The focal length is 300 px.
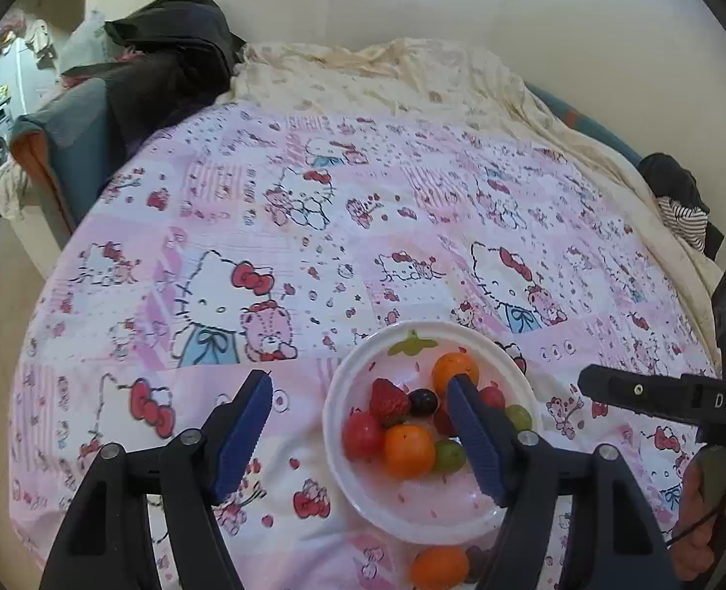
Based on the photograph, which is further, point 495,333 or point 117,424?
point 495,333

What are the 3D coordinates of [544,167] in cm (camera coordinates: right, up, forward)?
(49.4, 34.7, 66.2)

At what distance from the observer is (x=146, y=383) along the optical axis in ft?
0.594

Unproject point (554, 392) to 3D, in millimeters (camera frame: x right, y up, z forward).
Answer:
(201, -101, 260)

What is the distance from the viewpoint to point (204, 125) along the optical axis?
1.273 feet

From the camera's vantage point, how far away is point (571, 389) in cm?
26.0

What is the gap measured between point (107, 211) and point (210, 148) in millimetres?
202

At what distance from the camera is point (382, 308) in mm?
286

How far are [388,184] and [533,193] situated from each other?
32.7 cm

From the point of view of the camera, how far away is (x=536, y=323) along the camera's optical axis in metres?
0.309

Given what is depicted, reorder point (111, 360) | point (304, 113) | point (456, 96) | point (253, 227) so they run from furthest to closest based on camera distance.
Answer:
point (456, 96)
point (304, 113)
point (253, 227)
point (111, 360)

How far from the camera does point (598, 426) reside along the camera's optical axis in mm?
240

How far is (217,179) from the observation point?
13.81 inches

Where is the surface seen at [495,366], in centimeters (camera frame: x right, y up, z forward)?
(13.0, -7.0, 27.2)

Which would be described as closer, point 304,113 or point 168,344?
point 168,344

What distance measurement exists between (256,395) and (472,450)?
75mm

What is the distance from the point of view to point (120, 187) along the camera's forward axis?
0.250 meters

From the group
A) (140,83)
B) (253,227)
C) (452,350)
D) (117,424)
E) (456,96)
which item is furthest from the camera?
(456,96)

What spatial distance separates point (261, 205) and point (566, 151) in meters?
0.959

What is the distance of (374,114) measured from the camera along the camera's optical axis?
0.680 metres

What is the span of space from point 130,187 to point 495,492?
1.326ft

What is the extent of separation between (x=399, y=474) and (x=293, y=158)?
45.5 centimetres

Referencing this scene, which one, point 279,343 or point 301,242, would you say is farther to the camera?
point 301,242
